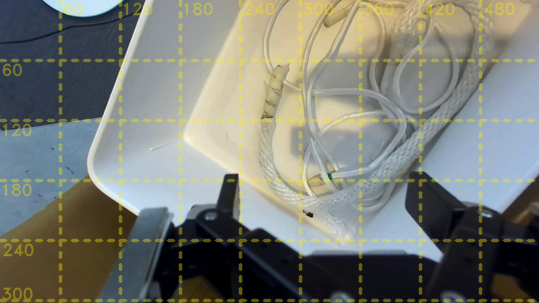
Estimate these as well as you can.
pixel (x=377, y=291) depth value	81 mm
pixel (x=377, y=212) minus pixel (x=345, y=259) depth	282 mm
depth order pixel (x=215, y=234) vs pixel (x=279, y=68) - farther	Pixel (x=279, y=68)
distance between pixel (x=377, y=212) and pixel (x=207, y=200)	204 mm
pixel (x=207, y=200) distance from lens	341 mm
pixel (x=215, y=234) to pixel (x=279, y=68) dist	292 mm
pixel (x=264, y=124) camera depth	381 mm
